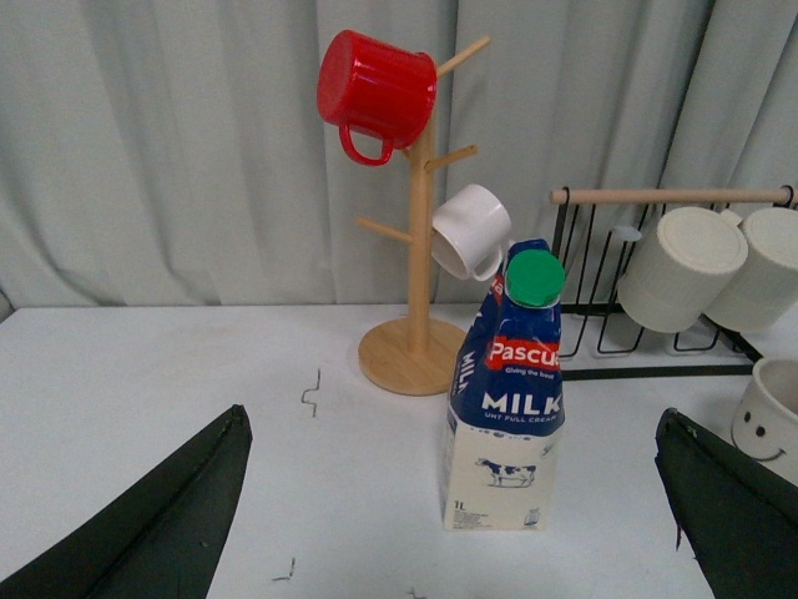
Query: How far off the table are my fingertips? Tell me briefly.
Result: The drop is 26.2 cm.
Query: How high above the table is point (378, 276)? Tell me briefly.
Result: It's 4.8 cm up.
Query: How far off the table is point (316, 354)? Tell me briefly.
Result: Its height is 0.0 cm.
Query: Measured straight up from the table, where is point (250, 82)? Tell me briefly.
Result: It's 26.8 cm up.
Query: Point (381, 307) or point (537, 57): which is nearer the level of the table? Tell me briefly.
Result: It's point (381, 307).
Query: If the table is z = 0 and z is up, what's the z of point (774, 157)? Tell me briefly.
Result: It's 19.3 cm up.
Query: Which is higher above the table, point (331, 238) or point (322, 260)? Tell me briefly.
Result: It's point (331, 238).
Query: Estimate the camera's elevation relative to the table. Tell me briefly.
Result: It's 33.4 cm up.
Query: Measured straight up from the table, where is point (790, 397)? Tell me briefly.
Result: It's 4.9 cm up.
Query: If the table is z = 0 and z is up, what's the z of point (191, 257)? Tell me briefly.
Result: It's 7.6 cm up.
